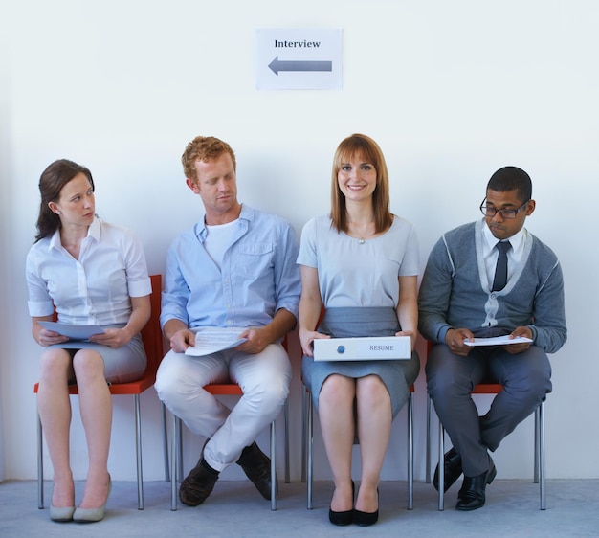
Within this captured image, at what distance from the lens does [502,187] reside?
2.99m

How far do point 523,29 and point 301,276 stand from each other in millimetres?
1477

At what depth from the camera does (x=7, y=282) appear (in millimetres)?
3490

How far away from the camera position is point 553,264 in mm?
3096

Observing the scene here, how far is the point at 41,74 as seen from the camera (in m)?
3.43

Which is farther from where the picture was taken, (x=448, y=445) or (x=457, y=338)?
(x=448, y=445)

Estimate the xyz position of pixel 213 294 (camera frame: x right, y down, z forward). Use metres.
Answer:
(-0.37, 0.11, 3.23)

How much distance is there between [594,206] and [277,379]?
1632mm

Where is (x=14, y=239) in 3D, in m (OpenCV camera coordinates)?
(-1.31, -0.13, 3.48)

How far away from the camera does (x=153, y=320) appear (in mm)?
3383

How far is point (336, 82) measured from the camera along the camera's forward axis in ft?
11.1

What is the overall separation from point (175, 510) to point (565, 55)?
8.41ft

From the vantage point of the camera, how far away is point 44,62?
3426mm

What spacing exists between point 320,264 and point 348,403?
599 mm

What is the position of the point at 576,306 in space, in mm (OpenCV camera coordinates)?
(1250, 171, 3418)

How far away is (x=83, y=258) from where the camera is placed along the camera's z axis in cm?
315

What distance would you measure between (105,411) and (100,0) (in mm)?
1816

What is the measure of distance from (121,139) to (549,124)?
193 cm

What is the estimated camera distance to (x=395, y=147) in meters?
3.40

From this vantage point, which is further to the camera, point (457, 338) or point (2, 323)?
point (2, 323)
